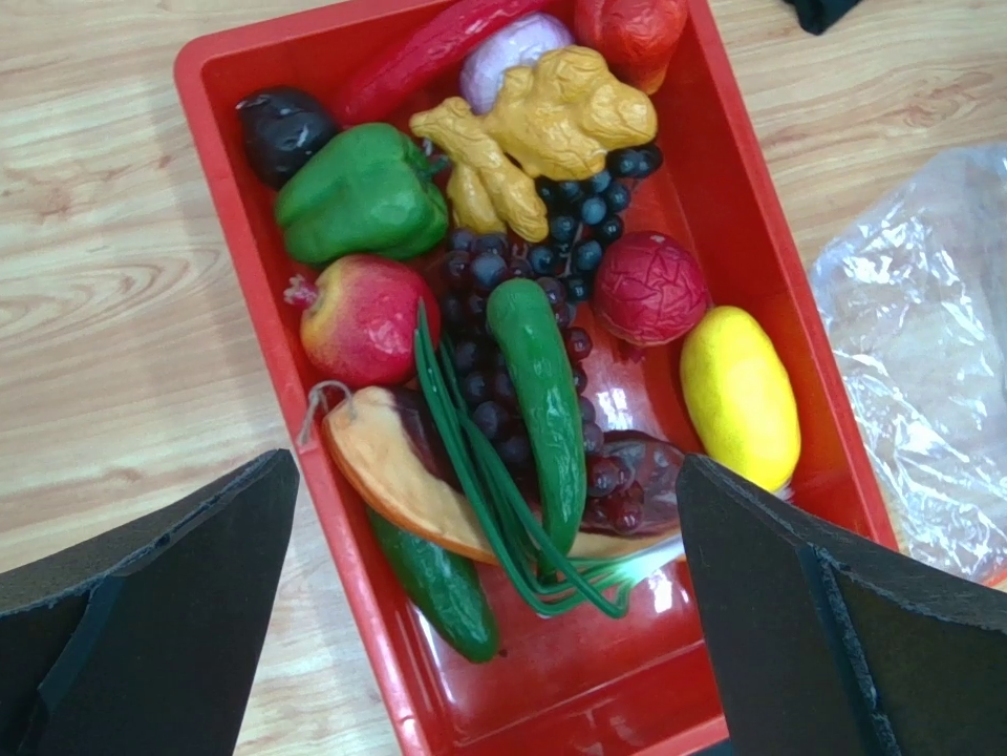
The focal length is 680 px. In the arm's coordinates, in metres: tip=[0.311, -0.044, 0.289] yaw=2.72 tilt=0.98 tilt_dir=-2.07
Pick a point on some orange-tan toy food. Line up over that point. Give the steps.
Orange-tan toy food: pixel (566, 113)
Where the gripper would land: (440, 460)
Error right in the picture ~ 0.064 m
Error up in the picture ~ 0.187 m
Picture right, in the arm's axes = (cos(yaw), sin(yaw)) = (cos(2.72), sin(2.72)) = (-0.912, 0.409)
Picture up, in the arm's axes = (-sin(yaw), cos(yaw)) = (-0.409, -0.912)
Move = error right * picture right + error up * picture up = 0.064 * (-0.912, 0.409) + 0.187 * (-0.409, -0.912) = (-0.135, -0.144) m
New position = tip + move = (0.311, -0.044) + (-0.135, -0.144) = (0.176, -0.188) m
Length of the move = sqrt((-0.135)**2 + (-0.144)**2) = 0.197 m
Lined up to begin with (within 0.02 m)? 0.197 >= 0.02, so no
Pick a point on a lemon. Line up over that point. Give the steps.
Lemon: pixel (734, 376)
Where the gripper would land: (440, 460)
Error right in the picture ~ 0.166 m
Error up in the picture ~ 0.049 m
Picture right, in the arm's axes = (cos(yaw), sin(yaw)) = (cos(2.72), sin(2.72)) = (-0.912, 0.409)
Picture up, in the arm's axes = (-sin(yaw), cos(yaw)) = (-0.409, -0.912)
Move = error right * picture right + error up * picture up = 0.166 * (-0.912, 0.409) + 0.049 * (-0.409, -0.912) = (-0.171, 0.023) m
New position = tip + move = (0.311, -0.044) + (-0.171, 0.023) = (0.140, -0.021) m
Length of the move = sqrt((-0.171)**2 + 0.023**2) = 0.173 m
Lined up to begin with (within 0.02 m)? 0.173 >= 0.02, so no
